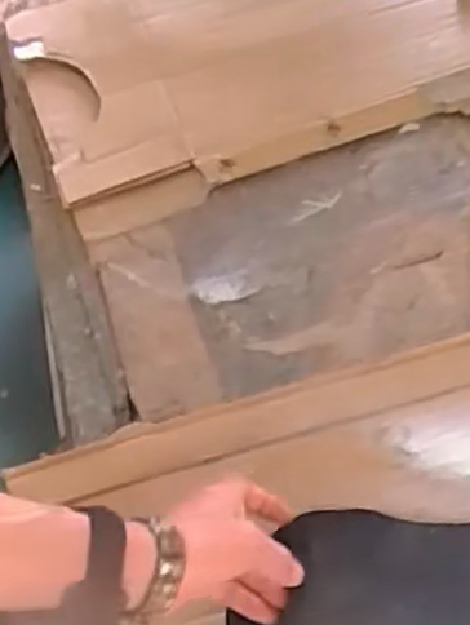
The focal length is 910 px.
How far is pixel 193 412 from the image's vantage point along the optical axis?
74.3 centimetres

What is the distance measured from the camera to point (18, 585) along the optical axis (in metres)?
0.47

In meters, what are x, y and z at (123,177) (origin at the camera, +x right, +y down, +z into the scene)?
(-0.103, -0.122, 0.877)

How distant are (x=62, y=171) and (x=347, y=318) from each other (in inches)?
12.18

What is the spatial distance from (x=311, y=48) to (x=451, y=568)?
1.738 feet

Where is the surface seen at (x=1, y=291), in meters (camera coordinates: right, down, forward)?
(-0.438, -0.036, 1.750)

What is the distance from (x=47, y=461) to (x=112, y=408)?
77 millimetres

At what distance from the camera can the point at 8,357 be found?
1669mm

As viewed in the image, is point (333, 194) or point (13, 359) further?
point (13, 359)

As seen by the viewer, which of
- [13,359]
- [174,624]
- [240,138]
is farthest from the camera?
[13,359]

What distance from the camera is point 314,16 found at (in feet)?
3.11

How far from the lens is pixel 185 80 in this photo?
920 millimetres

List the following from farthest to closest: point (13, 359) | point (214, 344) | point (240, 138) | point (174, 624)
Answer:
point (13, 359) > point (240, 138) > point (214, 344) > point (174, 624)

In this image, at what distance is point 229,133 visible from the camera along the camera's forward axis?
87.6cm

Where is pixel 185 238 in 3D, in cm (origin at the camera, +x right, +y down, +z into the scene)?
(-4.5, -6.5, 84.6)

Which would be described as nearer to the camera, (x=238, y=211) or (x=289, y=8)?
(x=238, y=211)

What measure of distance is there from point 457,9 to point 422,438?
1.512 ft

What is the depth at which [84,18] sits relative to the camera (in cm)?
97.4

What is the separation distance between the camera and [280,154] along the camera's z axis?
0.88m

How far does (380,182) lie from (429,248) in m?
0.08

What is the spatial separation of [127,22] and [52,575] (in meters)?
0.64

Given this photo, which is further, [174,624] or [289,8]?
[289,8]

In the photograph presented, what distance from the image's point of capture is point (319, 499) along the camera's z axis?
0.70m
